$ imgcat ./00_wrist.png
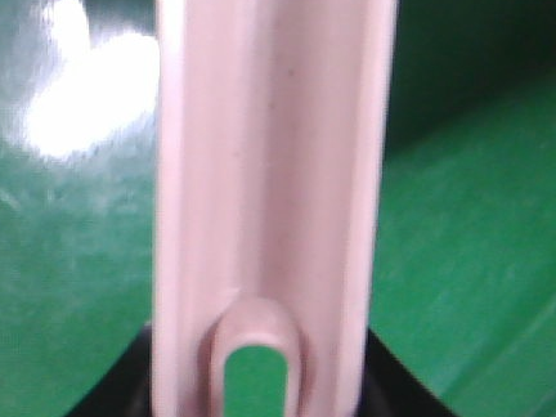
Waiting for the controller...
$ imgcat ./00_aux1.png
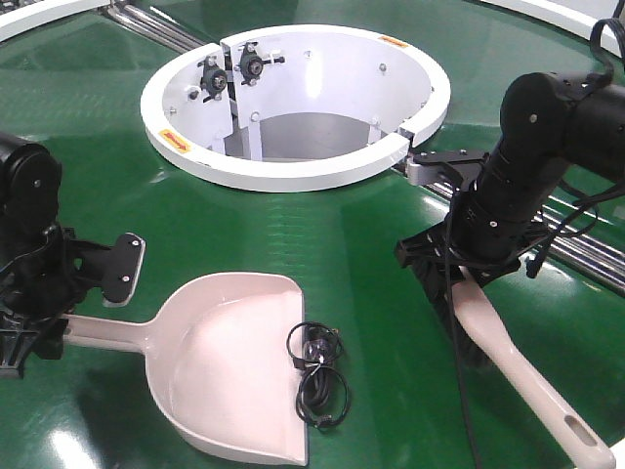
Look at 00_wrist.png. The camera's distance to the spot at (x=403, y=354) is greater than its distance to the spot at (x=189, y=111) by 4.7 in.
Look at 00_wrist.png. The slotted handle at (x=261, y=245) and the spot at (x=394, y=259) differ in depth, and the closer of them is the slotted handle at (x=261, y=245).
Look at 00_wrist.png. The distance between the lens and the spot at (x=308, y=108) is 4.1 in.
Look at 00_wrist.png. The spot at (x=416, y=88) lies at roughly 6.7 in from the camera.
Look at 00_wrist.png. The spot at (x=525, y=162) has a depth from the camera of 7.1 in.
